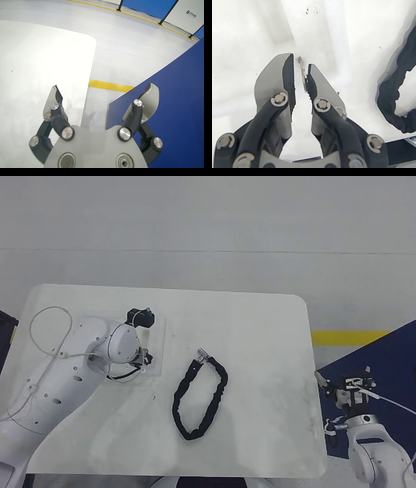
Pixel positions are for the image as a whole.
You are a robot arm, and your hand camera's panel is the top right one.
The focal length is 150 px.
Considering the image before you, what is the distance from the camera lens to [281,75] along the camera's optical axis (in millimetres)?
107

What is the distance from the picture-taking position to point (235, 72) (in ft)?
0.443

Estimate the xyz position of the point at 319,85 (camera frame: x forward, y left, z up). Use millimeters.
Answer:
(110, -4, -1)

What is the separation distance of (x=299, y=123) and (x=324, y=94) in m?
0.178

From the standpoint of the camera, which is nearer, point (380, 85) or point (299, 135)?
point (380, 85)

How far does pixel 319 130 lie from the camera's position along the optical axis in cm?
9.0

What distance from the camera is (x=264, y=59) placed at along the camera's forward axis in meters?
0.131

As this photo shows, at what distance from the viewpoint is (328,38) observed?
0.396 ft

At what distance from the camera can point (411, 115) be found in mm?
273

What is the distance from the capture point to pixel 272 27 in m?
0.112

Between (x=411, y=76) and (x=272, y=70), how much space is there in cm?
20.6

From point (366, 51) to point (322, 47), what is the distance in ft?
0.254

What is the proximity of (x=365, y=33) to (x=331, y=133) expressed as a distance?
12.7 centimetres

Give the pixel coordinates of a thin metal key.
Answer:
(304,77)

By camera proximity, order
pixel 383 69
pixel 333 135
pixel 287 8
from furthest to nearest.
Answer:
pixel 383 69 > pixel 287 8 > pixel 333 135

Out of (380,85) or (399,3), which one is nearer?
(399,3)

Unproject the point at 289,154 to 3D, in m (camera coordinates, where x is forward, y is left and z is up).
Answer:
(0.349, 0.057, -0.161)

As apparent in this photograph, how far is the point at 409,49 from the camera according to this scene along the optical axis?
17.2cm
